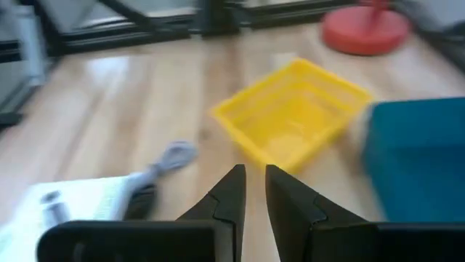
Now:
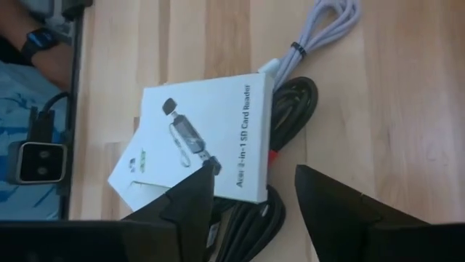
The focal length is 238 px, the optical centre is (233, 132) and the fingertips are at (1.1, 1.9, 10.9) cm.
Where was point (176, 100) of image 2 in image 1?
[61, 191]
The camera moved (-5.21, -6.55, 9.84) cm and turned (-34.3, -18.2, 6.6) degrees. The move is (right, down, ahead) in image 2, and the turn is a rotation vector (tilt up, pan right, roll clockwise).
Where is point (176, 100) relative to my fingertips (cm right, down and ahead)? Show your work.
Same point in image 1: (61, 191)
Lens distortion: small
Corrected for the turn = (61, 191) rotated by (34.3, 18.2, -6.6) degrees = (155, 58)
Parallax in y = 58 − 100 = -42 px
Pixels from centre = 58 − 132 = -74 px
Depth = (focal length × move down − pixels from centre × move ahead) ÷ parallax = (238 × (-6.55) − (-74) × 9.84) ÷ (-42) = (-1558.9 − (-728.16)) ÷ (-42) = -830.74 ÷ (-42) = 19.8 cm
Right of the camera = (x − centre x) × depth ÷ focal length = (176 − 233) × 19.8 ÷ 238 = -4.7 cm
Down from the camera = (y − centre y) × depth ÷ focal length = (100 − 132) × 19.8 ÷ 238 = -2.7 cm
Offset = (right, down, depth) − fingertips = (-4.7, -2.7, 19.8) − (1.1, 1.9, 10.9) = (-5.8, -4.6, 8.9) cm
Between the fingers? no
